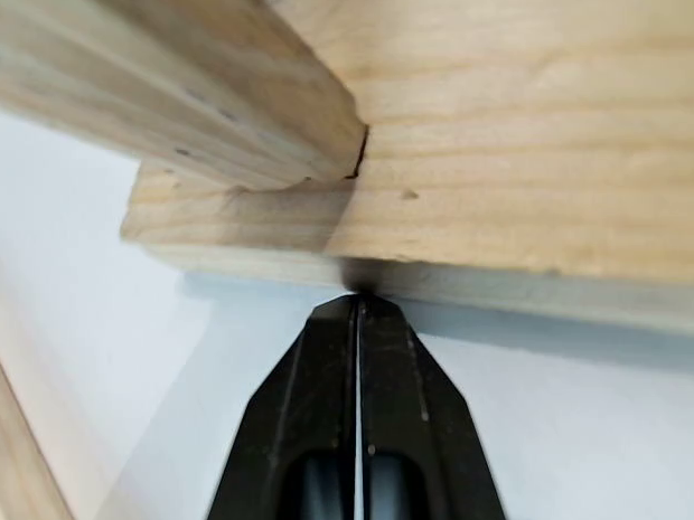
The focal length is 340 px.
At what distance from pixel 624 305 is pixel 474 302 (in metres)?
0.029

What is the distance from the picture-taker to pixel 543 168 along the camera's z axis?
0.063 metres

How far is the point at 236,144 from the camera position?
0.208 feet

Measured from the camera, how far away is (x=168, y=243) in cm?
10.3

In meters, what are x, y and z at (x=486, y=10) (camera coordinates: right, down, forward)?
(0.030, -0.053, 0.076)

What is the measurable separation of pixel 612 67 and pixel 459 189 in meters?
0.035

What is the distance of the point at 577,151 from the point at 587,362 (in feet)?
0.153

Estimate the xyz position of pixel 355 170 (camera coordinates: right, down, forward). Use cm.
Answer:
(0.2, -2.0, 7.6)

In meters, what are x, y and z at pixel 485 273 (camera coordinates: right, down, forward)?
(0.027, 0.003, 0.066)

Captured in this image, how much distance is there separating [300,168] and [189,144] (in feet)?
0.070

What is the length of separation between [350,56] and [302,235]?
4.5 cm

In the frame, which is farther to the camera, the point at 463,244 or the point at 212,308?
the point at 212,308

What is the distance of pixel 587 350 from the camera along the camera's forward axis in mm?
76

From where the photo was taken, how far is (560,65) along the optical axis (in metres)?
0.068

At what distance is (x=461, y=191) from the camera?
65 mm

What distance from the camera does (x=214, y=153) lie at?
67 millimetres

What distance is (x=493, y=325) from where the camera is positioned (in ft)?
0.277

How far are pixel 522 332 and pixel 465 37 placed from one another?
0.221 feet

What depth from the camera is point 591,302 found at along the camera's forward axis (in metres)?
0.066

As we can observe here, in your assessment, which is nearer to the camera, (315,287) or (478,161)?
(478,161)

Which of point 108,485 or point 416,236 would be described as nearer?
point 416,236
